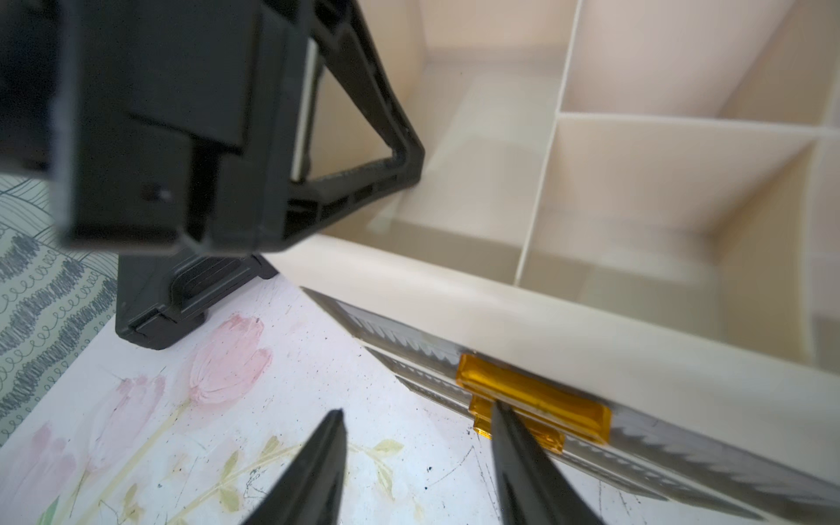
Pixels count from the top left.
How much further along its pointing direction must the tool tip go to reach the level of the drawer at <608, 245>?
Estimated 2.8 cm.

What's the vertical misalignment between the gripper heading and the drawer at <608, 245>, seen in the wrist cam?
Should be 4.7 cm up.

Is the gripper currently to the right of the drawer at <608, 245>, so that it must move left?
no

